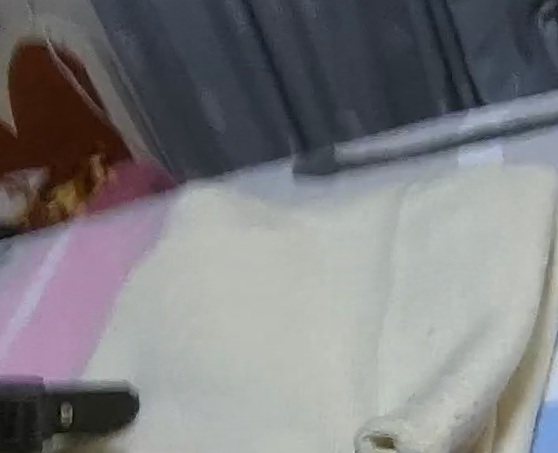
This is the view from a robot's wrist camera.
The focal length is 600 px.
> What depth does the camera see pixel (501, 231) at? Use a full sentence.
From where the picture was taken, pixel (501, 231) is about 19 centimetres away.
> What depth does the camera see pixel (215, 388) at? Use a full sentence.
From where the picture was taken, pixel (215, 388) is about 19 centimetres away.
> What depth does the camera see pixel (115, 415) at? Use a full sentence.
From where the picture was taken, pixel (115, 415) is about 19 centimetres away.
> What depth does the camera see pixel (336, 128) at? Use a full sentence.
From where the picture was taken, pixel (336, 128) is about 130 centimetres away.
> What depth does the camera see pixel (262, 103) at? Use a full sentence.
From where the picture was taken, pixel (262, 103) is about 130 centimetres away.
> What depth does the camera see pixel (145, 125) at? Use a full sentence.
From where the picture was taken, pixel (145, 125) is about 148 centimetres away.
> For the log: distance between pixel (145, 125) and pixel (215, 388)? Use a full sentence.
The estimated distance from pixel (215, 388) to pixel (145, 125) is 136 centimetres.
